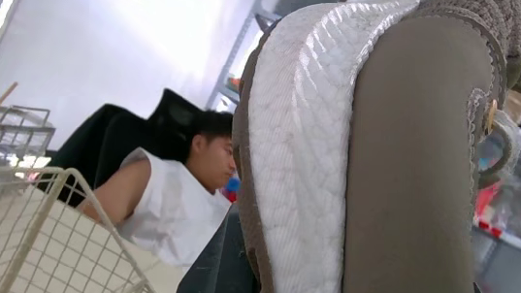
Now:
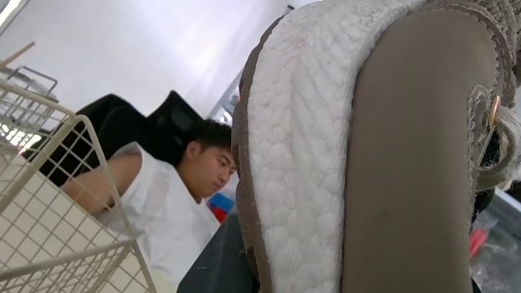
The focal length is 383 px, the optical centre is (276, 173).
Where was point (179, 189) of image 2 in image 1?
[192, 185]
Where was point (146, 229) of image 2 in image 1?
[167, 231]
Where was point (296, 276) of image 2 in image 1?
moved
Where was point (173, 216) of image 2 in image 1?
[191, 213]
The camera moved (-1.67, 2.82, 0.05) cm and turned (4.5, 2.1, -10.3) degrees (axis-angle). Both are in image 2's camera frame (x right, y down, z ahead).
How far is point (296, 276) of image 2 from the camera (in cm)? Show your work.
Match in image 1: it moved, so can't triangulate
Estimated depth ≈ 5.8 cm
